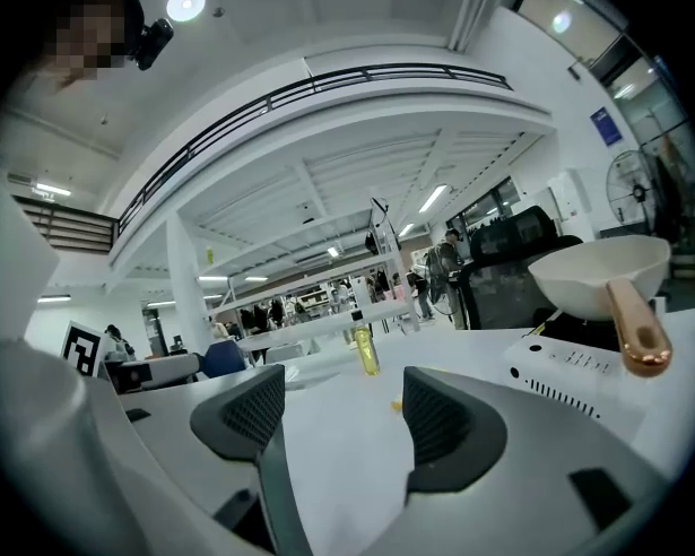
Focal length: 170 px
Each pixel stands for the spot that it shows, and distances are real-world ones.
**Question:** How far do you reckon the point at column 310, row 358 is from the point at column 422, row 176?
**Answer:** ~3.41 m

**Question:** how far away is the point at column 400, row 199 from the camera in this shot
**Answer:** 3.81 m.

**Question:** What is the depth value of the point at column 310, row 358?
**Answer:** Roughly 1.78 m from the viewpoint.

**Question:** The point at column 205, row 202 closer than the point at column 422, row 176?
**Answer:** Yes

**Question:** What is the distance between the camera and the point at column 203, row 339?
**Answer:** It's roughly 1.36 m from the lens.

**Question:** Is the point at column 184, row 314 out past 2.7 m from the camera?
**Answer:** No

